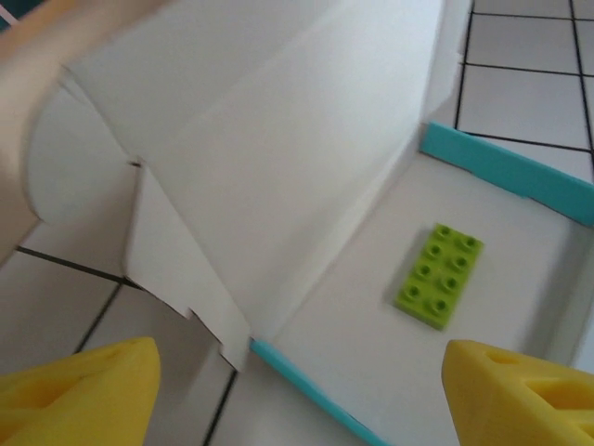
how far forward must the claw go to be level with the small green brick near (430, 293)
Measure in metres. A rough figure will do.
Estimated 0.11 m.

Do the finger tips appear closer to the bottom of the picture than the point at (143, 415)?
No.

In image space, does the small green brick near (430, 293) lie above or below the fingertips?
In the picture, the small green brick near (430, 293) is above the fingertips.

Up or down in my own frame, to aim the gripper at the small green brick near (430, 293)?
The gripper should go down.

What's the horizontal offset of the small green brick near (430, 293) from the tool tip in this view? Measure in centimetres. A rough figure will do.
I'd say 8 cm right.

